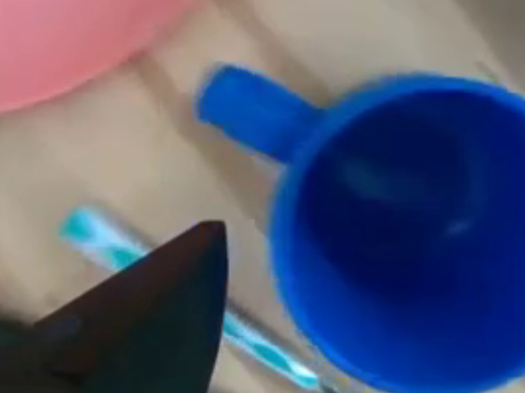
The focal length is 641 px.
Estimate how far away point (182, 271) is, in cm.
8.2
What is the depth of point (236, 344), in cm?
26.1
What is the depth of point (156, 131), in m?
0.251
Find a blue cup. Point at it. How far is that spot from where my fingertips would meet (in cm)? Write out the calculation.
Where the fingertips would meet: at (390, 240), depth ≈ 10.9 cm
Blue cup: at (427, 232), depth ≈ 25.1 cm
Forward = object depth - fingertip depth = 25.1 - 10.9 = 14.2 cm
Right of the fingertips ≈ 2.8 cm
Down from the fingertips ≈ 2.1 cm
Distance = √(forward² + right² + down²) = √(14.2² + 2.8² + 2.1²) = 14.6 cm
